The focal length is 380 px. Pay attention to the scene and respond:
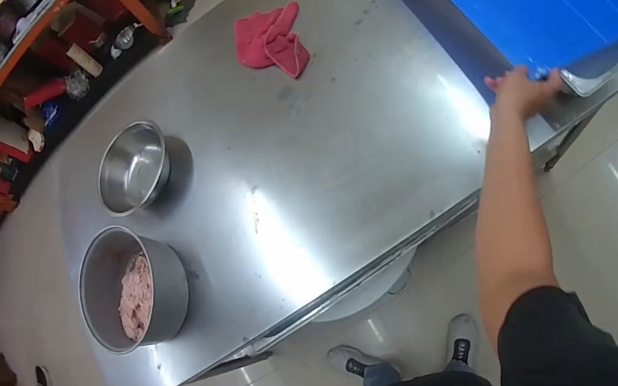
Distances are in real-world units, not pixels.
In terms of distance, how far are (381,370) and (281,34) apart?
1109 millimetres

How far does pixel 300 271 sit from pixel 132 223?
1.459 feet

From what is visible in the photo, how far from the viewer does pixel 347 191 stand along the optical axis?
2.164ft

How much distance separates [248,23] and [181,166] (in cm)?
38.8

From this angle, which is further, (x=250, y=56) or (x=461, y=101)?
(x=250, y=56)

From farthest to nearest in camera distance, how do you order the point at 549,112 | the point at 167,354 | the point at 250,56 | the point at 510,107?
the point at 250,56 > the point at 167,354 > the point at 549,112 > the point at 510,107

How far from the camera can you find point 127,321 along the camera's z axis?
0.69 metres

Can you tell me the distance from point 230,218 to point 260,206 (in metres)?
0.07

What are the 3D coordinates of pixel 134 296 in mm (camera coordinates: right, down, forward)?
(-367, 202, 695)

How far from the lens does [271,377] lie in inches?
59.73

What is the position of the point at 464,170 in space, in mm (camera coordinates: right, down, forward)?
(258, -39, 592)

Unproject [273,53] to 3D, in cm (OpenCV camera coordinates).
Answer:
(-8.8, -30.5, 78.7)

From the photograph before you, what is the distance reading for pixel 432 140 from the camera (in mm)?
625

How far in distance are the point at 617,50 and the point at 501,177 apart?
1.271 ft

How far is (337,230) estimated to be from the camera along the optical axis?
2.136 feet

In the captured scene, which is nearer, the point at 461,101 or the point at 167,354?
the point at 461,101

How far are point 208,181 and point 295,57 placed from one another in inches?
12.41

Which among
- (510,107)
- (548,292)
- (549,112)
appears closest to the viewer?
(548,292)

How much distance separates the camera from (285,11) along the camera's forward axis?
2.733ft

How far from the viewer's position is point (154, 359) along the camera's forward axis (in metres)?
0.72

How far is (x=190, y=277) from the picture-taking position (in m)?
0.72

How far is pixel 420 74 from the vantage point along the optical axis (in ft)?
2.21

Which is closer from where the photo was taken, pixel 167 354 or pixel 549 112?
pixel 549 112
